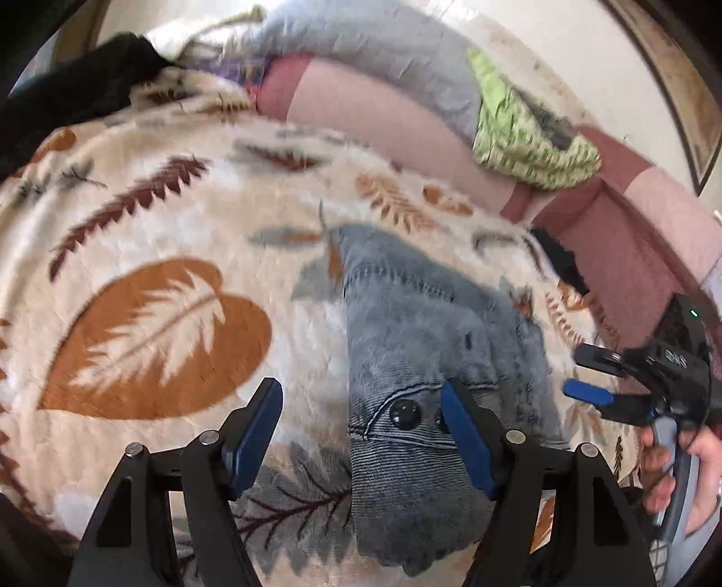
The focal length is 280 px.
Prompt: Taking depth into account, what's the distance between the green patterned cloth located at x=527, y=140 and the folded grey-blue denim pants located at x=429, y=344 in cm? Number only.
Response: 59

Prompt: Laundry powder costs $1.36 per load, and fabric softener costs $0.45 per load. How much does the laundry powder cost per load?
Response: $1.36 per load

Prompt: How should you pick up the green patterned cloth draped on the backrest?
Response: Pinch a loose fold of it gently and lift it slowly so that it doesn't snag or drag other clothes along.

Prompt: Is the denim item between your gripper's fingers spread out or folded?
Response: It is folded into a compact bundle.

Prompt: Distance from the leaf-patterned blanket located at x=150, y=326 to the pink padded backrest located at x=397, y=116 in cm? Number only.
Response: 61

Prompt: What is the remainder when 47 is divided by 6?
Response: The remainder is 5, because 6 times 7 is 42 and 47 minus 42 is 5.

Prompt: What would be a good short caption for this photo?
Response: Tidying laundry on a sofa

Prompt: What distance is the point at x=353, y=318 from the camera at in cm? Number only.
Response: 16

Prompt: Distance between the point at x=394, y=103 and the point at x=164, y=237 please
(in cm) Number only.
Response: 56

